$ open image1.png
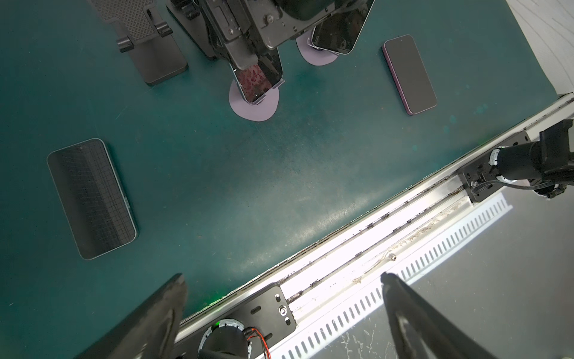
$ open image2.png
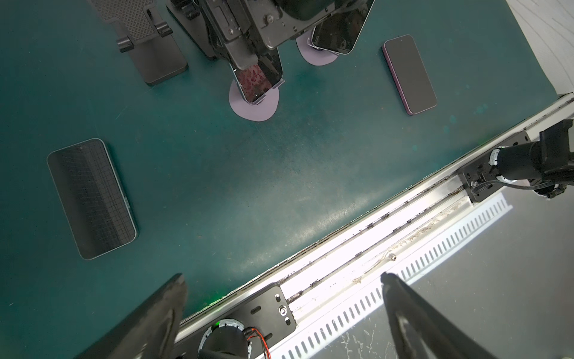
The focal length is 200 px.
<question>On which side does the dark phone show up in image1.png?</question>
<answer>Left</answer>
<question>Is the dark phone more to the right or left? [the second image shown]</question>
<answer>Left</answer>
